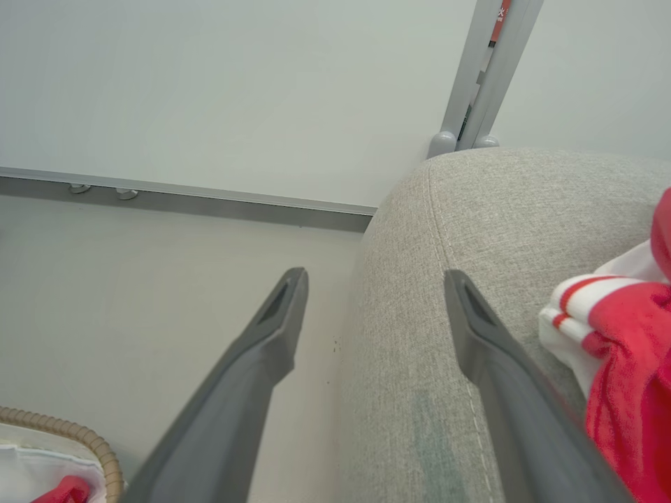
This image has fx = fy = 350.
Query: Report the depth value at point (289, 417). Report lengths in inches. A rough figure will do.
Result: 17 inches.
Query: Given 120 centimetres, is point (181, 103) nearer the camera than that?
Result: Yep.
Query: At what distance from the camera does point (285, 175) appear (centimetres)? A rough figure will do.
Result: 63 centimetres.
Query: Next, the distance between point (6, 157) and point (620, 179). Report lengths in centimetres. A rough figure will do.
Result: 90 centimetres.
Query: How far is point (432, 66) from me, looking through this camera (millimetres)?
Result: 494 millimetres.
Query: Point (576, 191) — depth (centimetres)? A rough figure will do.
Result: 21 centimetres.
